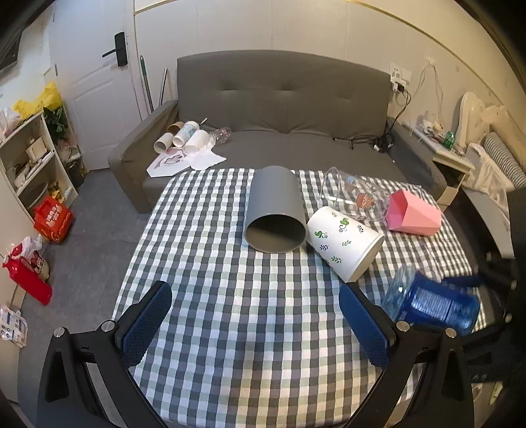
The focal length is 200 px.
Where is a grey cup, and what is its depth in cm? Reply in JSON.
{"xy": [273, 197], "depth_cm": 22.2}
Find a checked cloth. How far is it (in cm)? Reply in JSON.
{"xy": [254, 342], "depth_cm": 18.0}
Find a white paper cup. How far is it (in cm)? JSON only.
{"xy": [349, 246], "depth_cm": 19.0}
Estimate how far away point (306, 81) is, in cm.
79.8
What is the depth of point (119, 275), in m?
0.789
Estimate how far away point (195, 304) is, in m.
0.205
